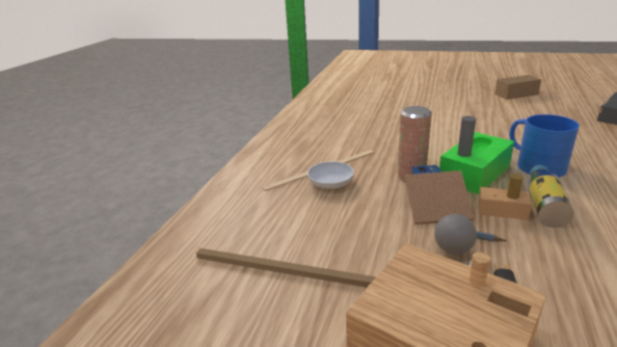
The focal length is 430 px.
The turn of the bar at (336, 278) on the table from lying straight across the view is 17°.
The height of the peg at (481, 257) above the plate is 0.034 metres.
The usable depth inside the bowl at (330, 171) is 0.018 metres.
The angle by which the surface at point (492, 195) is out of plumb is 89°.
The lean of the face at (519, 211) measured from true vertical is 0°.
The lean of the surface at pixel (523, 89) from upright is 0°.
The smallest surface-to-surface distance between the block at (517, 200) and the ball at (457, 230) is 0.082 metres.
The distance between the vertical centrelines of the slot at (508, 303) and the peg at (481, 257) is 0.039 metres.
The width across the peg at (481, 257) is 0.018 metres.
